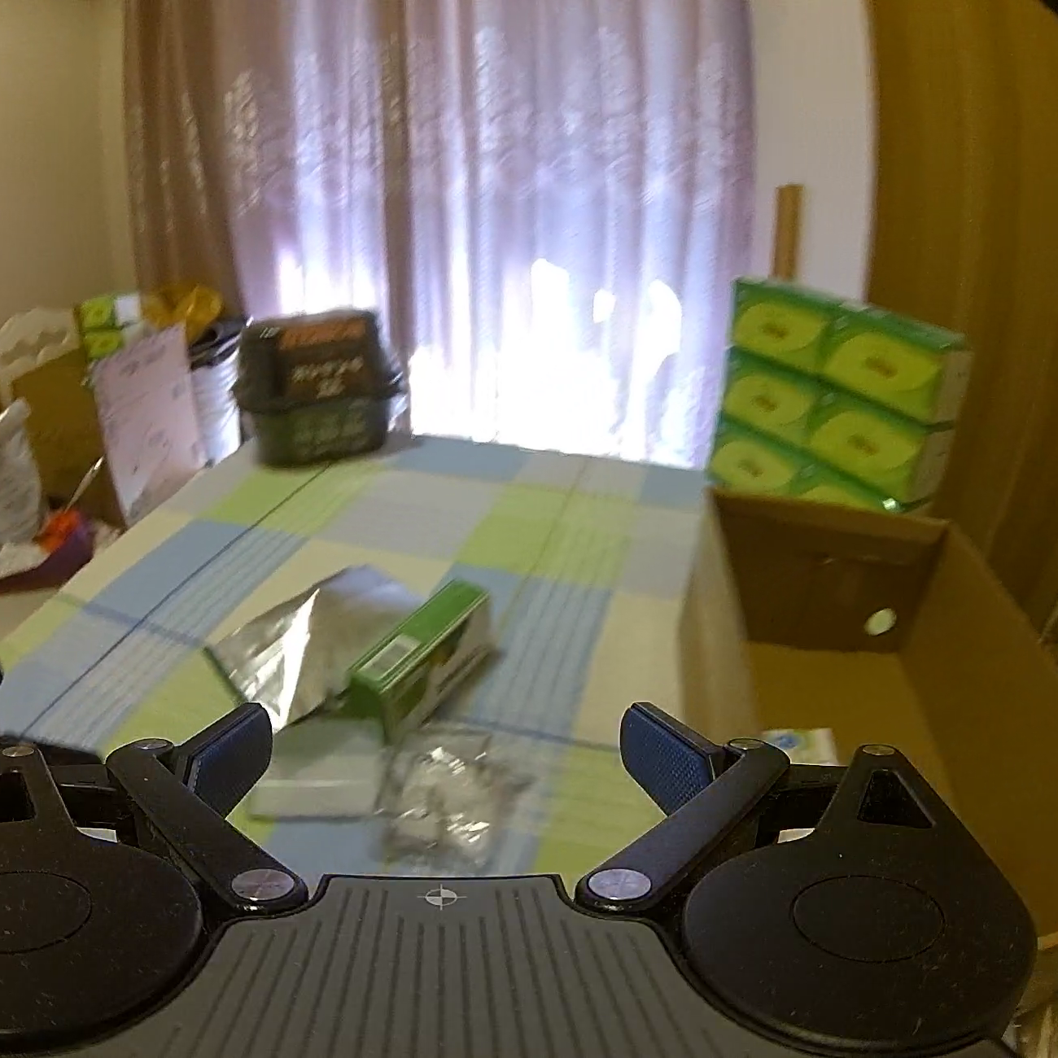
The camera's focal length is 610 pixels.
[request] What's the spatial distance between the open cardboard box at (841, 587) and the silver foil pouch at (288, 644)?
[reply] Straight line: 15.7 in.
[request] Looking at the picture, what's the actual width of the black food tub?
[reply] About 7.7 in, judging by the image.
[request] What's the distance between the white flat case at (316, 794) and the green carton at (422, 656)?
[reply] 4.2 in
